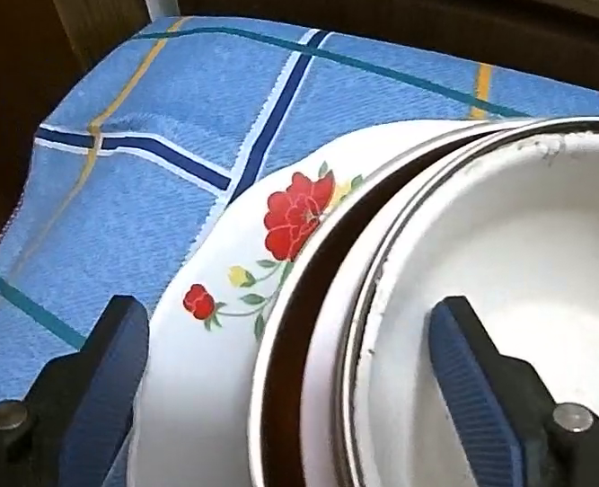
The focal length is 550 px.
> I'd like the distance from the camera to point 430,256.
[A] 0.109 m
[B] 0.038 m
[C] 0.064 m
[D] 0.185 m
[A] 0.109 m
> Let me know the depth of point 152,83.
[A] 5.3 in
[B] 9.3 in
[B] 9.3 in
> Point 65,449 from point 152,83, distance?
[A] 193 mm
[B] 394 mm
[A] 193 mm
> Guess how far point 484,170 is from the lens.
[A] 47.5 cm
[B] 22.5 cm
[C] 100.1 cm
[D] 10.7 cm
[D] 10.7 cm
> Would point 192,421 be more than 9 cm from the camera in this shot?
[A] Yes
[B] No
[A] Yes
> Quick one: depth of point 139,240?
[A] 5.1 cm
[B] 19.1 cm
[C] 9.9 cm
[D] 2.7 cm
[B] 19.1 cm
